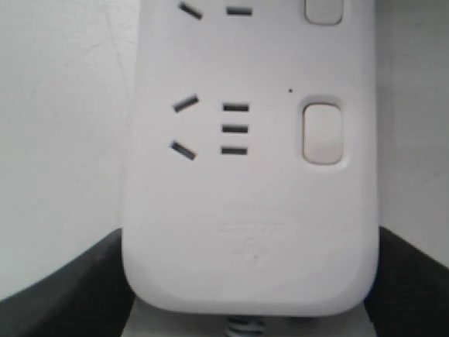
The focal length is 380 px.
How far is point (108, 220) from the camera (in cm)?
12.9
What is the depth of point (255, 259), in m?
0.10
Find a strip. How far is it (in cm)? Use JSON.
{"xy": [251, 194], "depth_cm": 10.1}
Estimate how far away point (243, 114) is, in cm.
10.5
